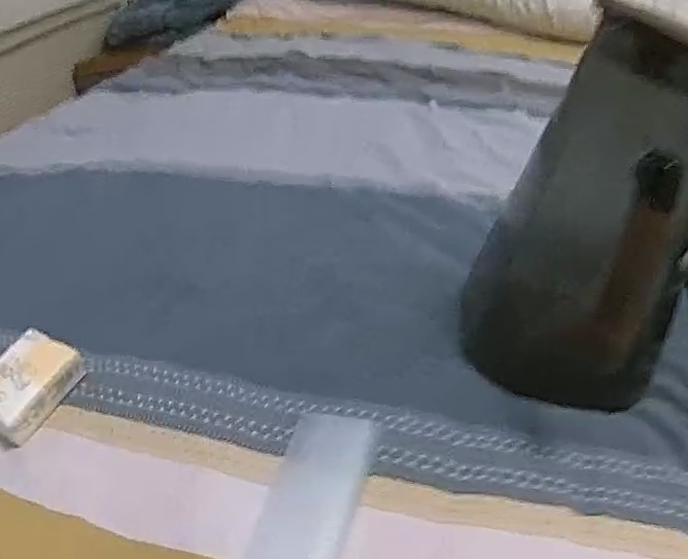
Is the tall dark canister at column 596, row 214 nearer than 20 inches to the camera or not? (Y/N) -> Y
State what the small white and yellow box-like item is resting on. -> It is resting on the striped bed cover.
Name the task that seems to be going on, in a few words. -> Possibly handling items on a bed.
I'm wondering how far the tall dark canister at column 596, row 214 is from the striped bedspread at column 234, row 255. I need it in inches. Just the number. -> 13.2
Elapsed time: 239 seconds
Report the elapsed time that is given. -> The elapsed time is 239 seconds.
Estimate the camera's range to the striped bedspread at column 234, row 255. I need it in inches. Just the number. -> 23.4
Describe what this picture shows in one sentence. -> A tall dark container and a small white and yellow box-like item rest on a bed with a striped cover, with a pale strip reaching in from the bottom edge.
